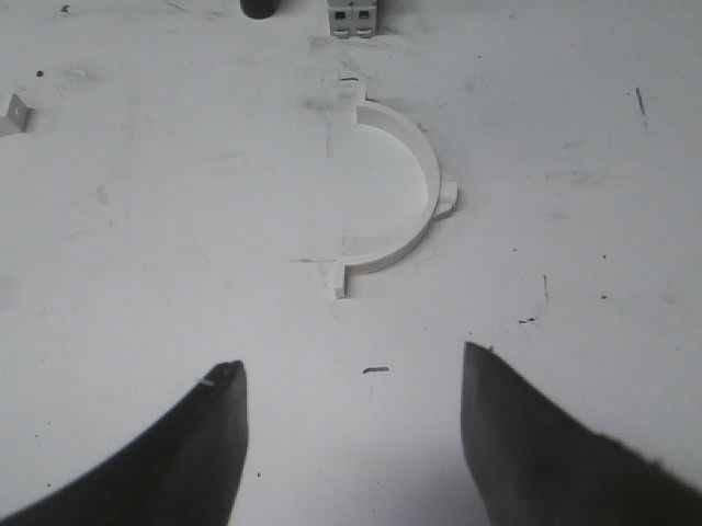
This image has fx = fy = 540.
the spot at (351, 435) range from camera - 31.2 cm
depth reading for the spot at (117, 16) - 43.1 cm
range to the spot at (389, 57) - 41.2 cm
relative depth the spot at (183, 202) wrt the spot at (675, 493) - 30.4 cm
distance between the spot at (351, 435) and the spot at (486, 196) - 17.9 cm
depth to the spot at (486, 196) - 36.7 cm
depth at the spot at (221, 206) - 36.8 cm
